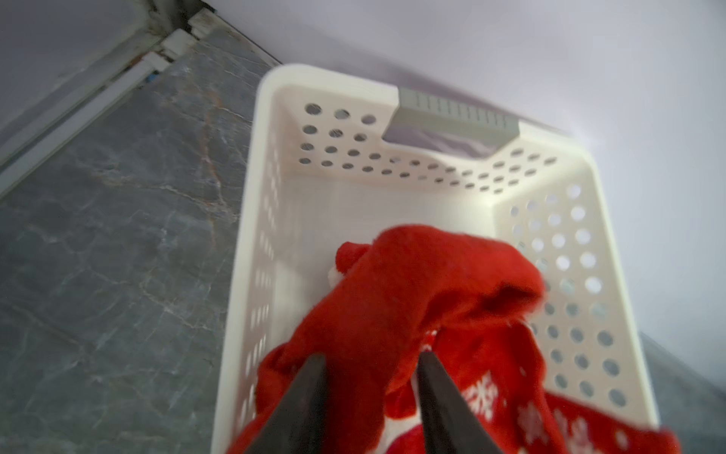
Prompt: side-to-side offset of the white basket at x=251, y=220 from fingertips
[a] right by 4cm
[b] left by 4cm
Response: [b]

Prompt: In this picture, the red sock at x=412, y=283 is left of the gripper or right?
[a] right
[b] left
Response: [a]

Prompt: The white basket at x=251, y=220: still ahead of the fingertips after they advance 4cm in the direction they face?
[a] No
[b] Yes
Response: [a]

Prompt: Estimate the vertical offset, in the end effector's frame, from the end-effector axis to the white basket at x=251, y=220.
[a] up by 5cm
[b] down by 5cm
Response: [a]

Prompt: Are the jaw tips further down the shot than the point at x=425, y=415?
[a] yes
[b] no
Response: [b]

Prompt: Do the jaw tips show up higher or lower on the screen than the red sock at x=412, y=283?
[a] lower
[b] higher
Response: [a]

